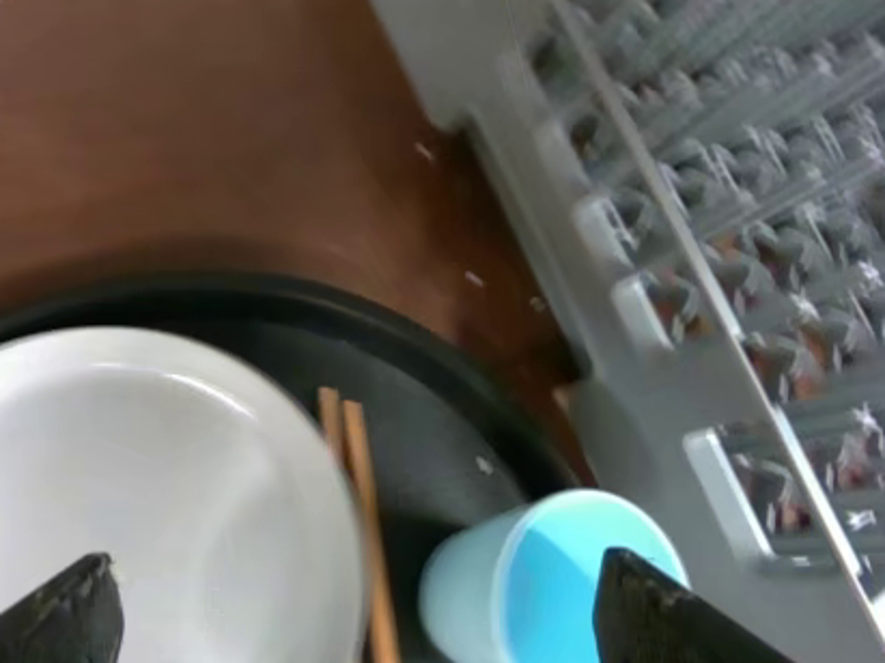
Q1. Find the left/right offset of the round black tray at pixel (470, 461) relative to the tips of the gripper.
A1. Approximately 5.1 cm right.

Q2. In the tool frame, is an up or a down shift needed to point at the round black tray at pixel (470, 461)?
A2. You'd move down.

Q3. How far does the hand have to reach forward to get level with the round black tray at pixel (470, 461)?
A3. Approx. 19.9 cm.

